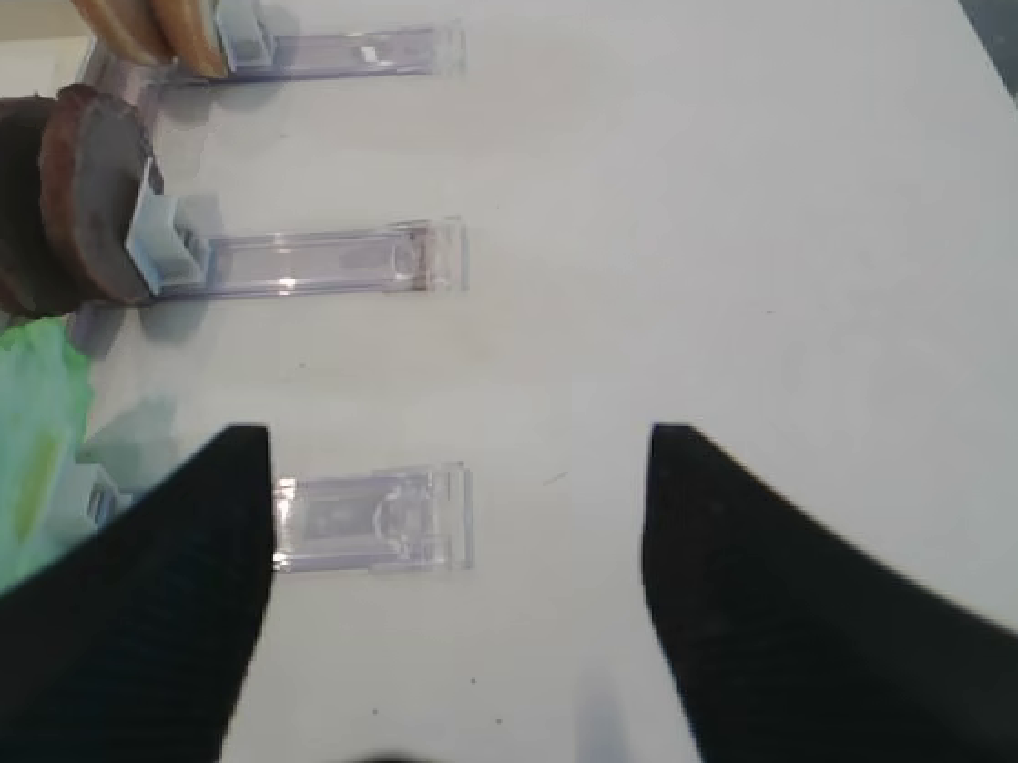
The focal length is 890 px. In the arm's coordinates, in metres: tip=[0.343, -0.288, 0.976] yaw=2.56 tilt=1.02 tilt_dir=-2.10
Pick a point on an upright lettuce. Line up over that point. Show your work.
Upright lettuce: at (0, 456)
Spot straight below the gripper: (509, 755)
Error right in the image: about -0.145 m
Error up in the image: about 0.067 m
Image right, in the arm's axes = (cos(yaw), sin(yaw)) = (cos(2.56), sin(2.56)) = (-0.836, 0.549)
Image up, in the arm's axes = (-sin(yaw), cos(yaw)) = (-0.549, -0.836)
Move = error right * image right + error up * image up = -0.145 * (-0.836, 0.549) + 0.067 * (-0.549, -0.836) = (0.084, -0.136) m
New position = tip + move = (0.343, -0.288) + (0.084, -0.136) = (0.427, -0.424) m
Length of the move = sqrt(0.084^2 + (-0.136)^2) = 0.160 m
Already lined up (within 0.02 m)? 0.160 >= 0.02, so no
